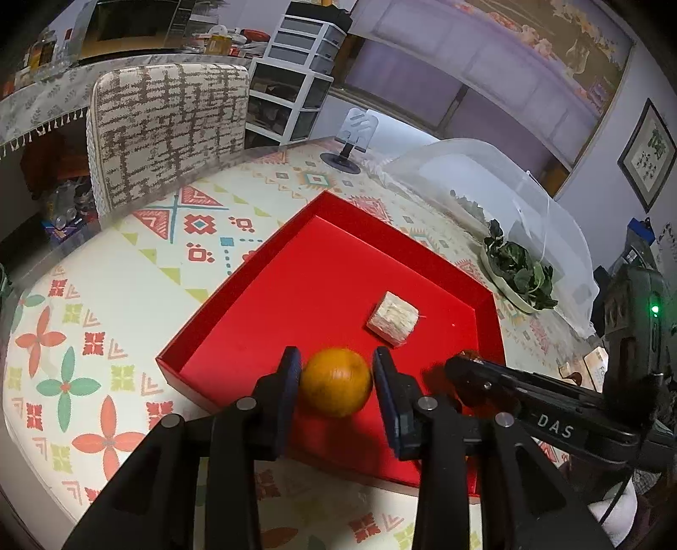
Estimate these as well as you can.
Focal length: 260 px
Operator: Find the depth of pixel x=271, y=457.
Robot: 6.4 centimetres
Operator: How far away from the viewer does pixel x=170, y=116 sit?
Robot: 31.9 centimetres
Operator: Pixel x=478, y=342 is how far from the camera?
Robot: 25.5 centimetres
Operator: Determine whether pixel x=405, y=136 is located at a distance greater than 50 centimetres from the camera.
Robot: yes
